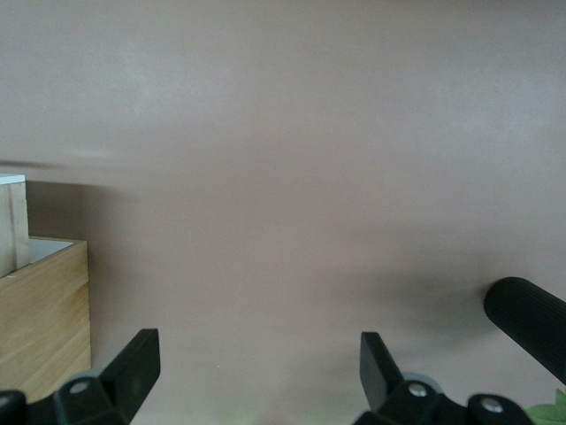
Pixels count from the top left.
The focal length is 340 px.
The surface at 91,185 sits 22.1 inches from the camera.
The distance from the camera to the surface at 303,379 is 25.0 inches.
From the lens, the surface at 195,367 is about 24.8 inches away.
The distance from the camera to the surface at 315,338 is 24.4 inches.
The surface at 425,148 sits 21.6 inches from the camera.
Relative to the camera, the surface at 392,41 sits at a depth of 20.3 inches.
